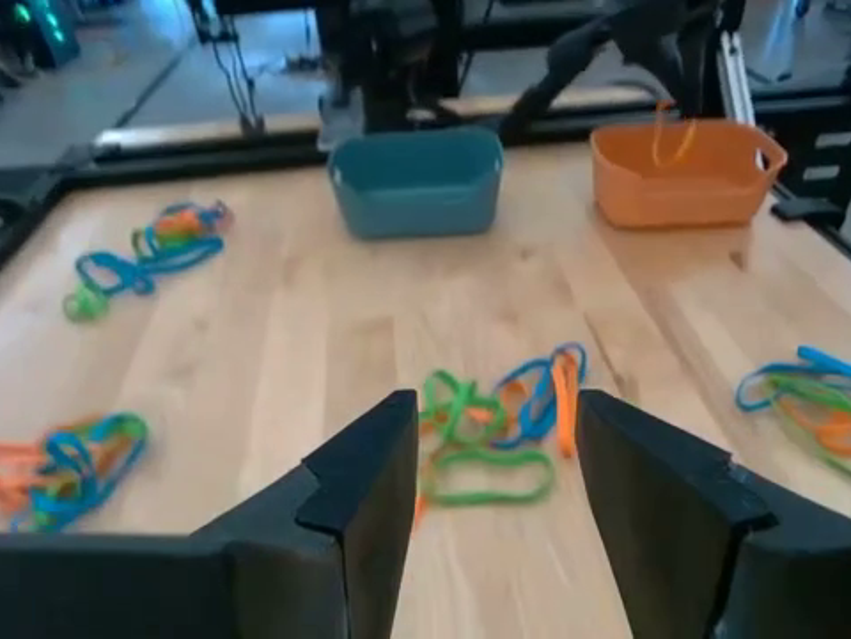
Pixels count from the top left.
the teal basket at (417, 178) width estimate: 0.142 m
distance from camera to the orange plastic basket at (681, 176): 0.563 m
